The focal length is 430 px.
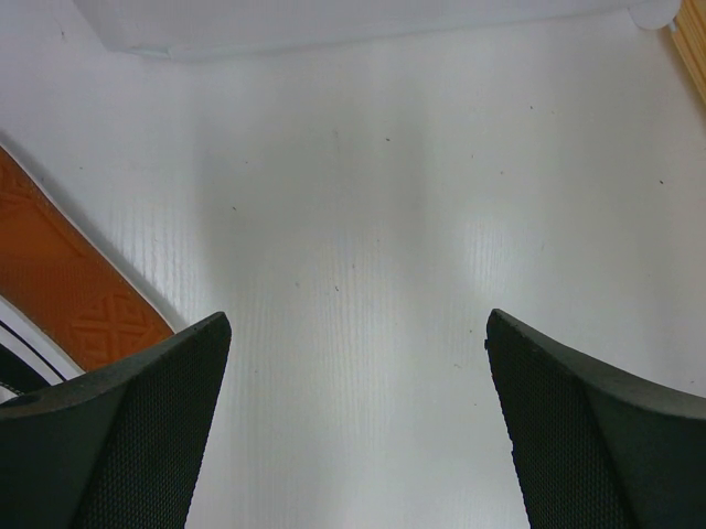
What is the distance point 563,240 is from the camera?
363 mm

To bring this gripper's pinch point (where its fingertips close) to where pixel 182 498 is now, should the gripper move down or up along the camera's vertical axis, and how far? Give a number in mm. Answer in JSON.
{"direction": "down", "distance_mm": 42}

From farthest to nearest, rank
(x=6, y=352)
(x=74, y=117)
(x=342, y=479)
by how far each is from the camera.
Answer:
(x=342, y=479) → (x=74, y=117) → (x=6, y=352)

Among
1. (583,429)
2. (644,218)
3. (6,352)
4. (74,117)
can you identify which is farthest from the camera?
(644,218)

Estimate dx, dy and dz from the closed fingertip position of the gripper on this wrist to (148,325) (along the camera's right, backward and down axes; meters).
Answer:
(-0.119, -0.098, 0.015)

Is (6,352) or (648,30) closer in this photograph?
(6,352)

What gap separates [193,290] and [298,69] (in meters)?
0.16

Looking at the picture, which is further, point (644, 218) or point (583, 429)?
point (644, 218)

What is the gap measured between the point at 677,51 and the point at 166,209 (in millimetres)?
443

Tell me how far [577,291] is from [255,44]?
32.0 centimetres

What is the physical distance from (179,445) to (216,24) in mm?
253

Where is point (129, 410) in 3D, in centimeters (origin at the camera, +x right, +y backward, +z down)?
(-4.6, -8.6, 2.9)

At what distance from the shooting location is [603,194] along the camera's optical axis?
37.1 centimetres

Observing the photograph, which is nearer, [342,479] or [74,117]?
[74,117]

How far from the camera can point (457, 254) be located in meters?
0.33

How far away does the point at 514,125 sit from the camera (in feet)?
1.10

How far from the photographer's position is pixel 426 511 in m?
0.35

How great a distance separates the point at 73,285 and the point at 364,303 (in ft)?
0.59

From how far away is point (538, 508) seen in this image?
0.346 ft

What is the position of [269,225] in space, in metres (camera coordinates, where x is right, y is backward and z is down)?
(-0.059, -0.288, -0.027)

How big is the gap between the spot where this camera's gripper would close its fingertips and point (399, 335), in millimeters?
183

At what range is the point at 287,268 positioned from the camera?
0.29 m

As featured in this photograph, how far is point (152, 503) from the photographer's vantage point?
0.10 m

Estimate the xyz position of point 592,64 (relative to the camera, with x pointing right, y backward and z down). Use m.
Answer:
(0.193, -0.352, -0.167)

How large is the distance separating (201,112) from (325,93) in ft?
0.27

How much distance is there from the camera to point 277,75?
0.28 m

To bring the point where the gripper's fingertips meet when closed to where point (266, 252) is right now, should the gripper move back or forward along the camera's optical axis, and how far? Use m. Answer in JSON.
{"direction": "forward", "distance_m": 0.140}
